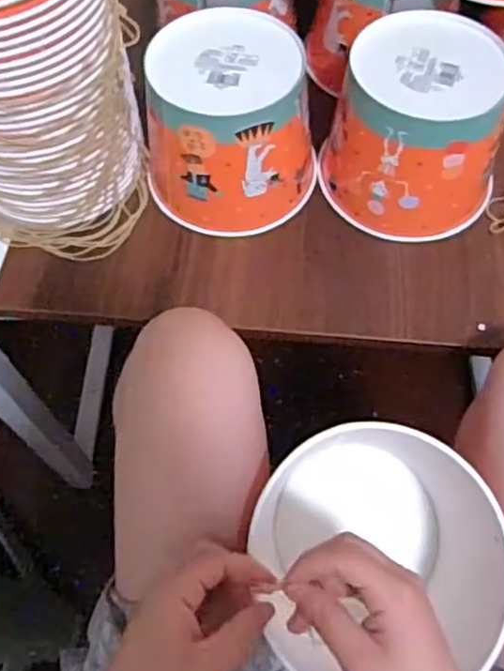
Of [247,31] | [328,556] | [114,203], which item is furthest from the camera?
[114,203]

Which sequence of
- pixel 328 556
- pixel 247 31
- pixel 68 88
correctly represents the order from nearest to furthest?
pixel 328 556, pixel 68 88, pixel 247 31

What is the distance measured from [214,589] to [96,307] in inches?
10.28

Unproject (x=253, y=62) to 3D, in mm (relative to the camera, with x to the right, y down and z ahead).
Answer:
(2, -227, 515)

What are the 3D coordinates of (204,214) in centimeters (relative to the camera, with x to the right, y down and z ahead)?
(-4.3, -11.0, 57.6)

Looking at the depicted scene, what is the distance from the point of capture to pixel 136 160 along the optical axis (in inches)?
23.57

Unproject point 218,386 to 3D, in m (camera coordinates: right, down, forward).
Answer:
(-0.022, 0.031, 0.437)

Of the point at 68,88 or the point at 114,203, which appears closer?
the point at 68,88

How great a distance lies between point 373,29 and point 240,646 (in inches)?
18.12

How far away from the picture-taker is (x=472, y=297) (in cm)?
56.4

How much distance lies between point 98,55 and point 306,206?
0.24 metres

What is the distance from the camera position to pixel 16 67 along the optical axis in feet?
1.46

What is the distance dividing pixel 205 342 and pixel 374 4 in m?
0.36

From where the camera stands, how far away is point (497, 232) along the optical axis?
58.7 centimetres

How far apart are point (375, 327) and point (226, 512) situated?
20.4cm

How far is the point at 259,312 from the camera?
0.56 metres

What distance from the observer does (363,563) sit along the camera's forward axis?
0.38 meters

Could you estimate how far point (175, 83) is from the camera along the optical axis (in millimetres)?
501

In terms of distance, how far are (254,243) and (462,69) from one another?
0.23 metres

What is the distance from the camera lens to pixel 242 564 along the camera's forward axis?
407 millimetres

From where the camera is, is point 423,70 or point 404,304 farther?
point 404,304

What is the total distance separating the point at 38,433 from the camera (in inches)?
34.47

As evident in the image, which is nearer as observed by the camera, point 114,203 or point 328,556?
point 328,556
